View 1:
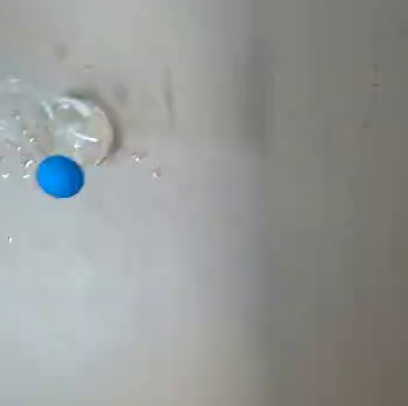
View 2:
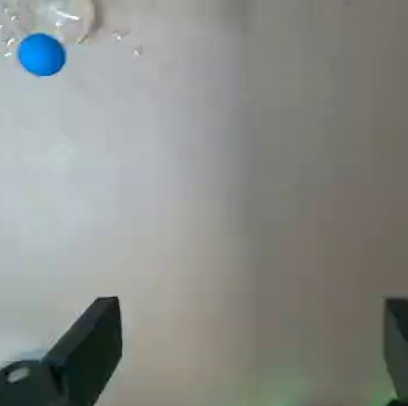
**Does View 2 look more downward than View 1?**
yes

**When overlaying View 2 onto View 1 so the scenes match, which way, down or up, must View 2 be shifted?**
down

